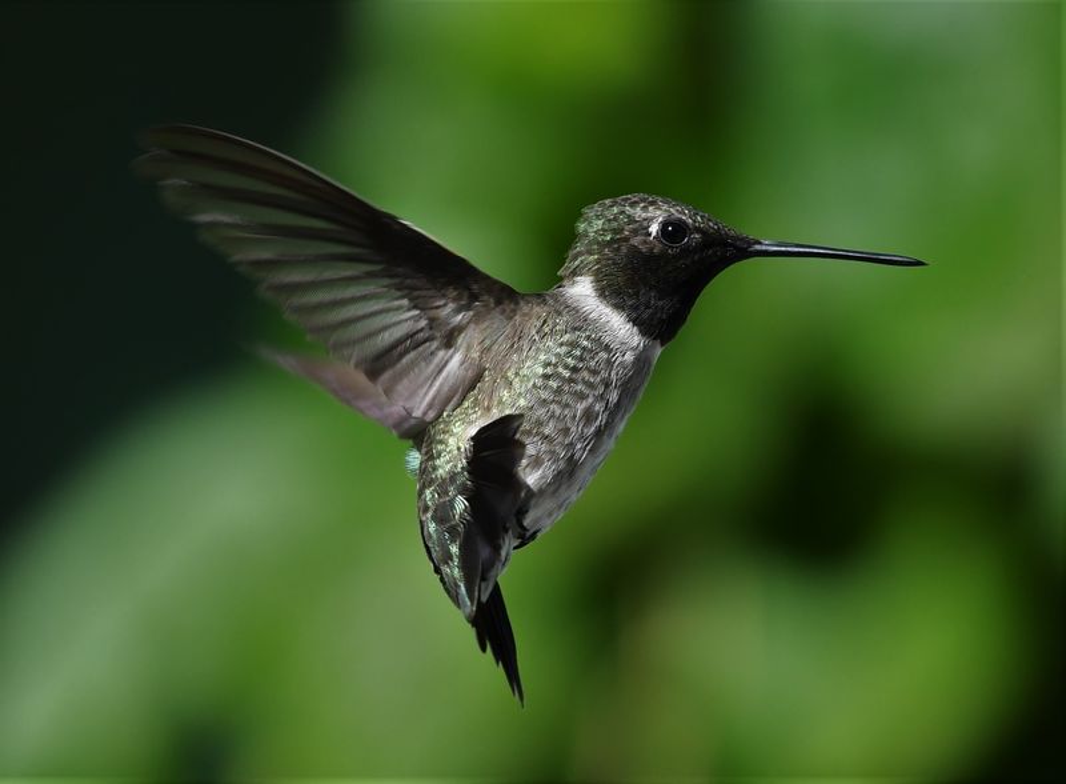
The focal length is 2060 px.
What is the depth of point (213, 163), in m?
0.203
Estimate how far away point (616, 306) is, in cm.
22.0
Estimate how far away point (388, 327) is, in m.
0.236
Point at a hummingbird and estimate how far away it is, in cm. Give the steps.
Position in the image: (460, 339)
Edge pixels: (135, 168), (625, 419)
Apparent span = sqrt((625 - 135)**2 + (419 - 168)**2) = 551 px
Physical span ~ 5.9 cm
Depth = focal length * physical span / apparent span = 2060 * 5.9 / 551 = 22.1 cm
